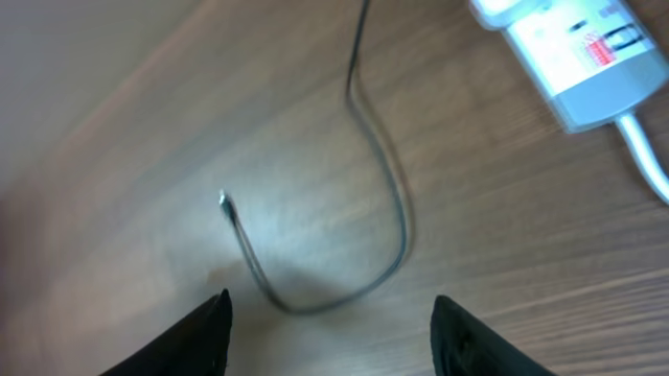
**Question:** Who is nearer to the camera, point (509, 268) or point (211, 288)?
**Answer:** point (509, 268)

**Question:** Who is nearer to the camera, point (274, 74) or point (493, 37)?
**Answer:** point (493, 37)

**Question:** Who is nearer to the camera, point (417, 281) or point (343, 117)?
**Answer:** point (417, 281)

**Question:** So how far is point (211, 288) from point (417, 281)? I need it in m. Digits only.
**Answer:** 0.268

**Question:** Need depth of point (527, 232) from the camera. I need it in m. Digits only.
**Answer:** 0.278

